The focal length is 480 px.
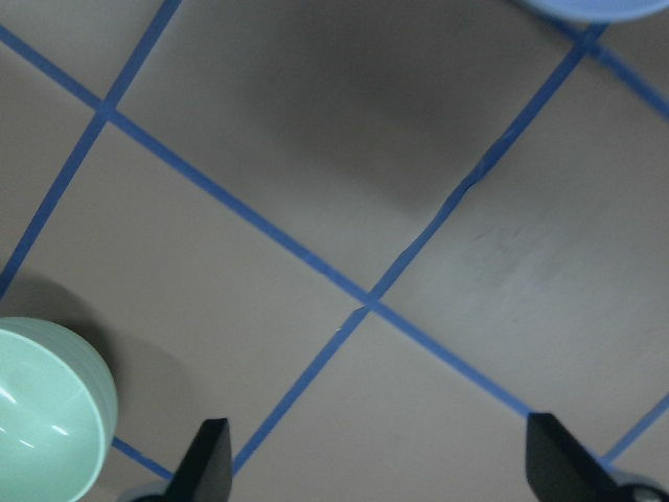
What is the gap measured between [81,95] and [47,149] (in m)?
0.047

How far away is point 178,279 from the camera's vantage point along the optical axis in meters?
0.369

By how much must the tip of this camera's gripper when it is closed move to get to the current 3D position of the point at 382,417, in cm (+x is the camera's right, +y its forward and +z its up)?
(2.3, 22.9, -7.5)

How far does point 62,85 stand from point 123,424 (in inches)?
10.50

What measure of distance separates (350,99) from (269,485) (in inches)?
12.52

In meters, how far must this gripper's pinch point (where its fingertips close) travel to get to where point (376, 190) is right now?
0.212

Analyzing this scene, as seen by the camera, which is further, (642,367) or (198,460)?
(642,367)

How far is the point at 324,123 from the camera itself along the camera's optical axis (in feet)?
1.104

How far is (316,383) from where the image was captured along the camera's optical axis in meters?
0.384

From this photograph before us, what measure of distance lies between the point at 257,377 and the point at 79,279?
6.14 inches

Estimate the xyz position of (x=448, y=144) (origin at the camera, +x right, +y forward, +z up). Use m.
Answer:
(0.077, 0.336, 0.075)

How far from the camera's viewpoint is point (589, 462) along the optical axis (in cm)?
11.5

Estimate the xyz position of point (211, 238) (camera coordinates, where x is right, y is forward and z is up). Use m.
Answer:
(-0.093, 0.360, 0.010)

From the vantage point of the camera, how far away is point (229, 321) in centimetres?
37.5

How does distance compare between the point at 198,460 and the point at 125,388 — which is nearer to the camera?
the point at 198,460

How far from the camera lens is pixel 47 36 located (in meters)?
0.329

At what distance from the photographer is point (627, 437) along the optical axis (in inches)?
15.12

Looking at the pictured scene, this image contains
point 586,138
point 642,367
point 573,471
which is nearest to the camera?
point 573,471

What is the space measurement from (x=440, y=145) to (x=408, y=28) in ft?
0.261

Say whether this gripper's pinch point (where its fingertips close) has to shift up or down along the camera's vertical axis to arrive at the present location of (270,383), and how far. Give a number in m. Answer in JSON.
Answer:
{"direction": "down", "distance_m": 0.046}

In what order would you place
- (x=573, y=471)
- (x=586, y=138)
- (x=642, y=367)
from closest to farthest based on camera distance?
1. (x=573, y=471)
2. (x=586, y=138)
3. (x=642, y=367)

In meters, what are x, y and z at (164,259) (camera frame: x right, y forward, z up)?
(-0.130, 0.365, -0.005)

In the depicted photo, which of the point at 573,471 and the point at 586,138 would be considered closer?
the point at 573,471

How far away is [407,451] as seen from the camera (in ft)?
1.298

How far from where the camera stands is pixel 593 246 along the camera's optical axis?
1.144ft

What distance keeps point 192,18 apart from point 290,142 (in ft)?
0.339

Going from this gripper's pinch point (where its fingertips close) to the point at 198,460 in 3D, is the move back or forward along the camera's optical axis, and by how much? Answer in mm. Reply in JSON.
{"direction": "back", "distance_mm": 40}
